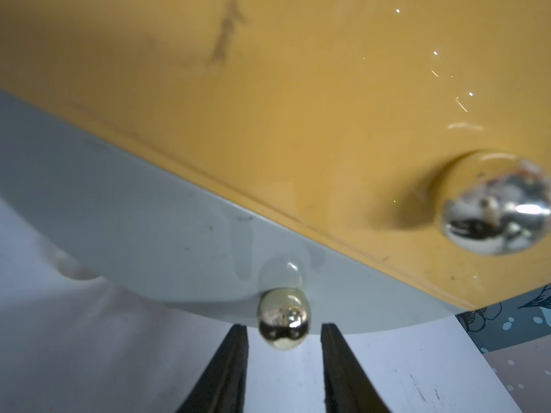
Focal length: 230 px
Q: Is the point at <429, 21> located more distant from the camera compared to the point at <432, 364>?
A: No
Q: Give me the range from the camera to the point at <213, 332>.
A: 135 millimetres
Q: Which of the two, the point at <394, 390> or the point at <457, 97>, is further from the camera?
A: The point at <394, 390>
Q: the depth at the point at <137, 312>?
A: 119 millimetres
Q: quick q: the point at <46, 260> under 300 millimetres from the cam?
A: Yes
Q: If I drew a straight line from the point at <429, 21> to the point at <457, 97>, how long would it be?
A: 15 millimetres
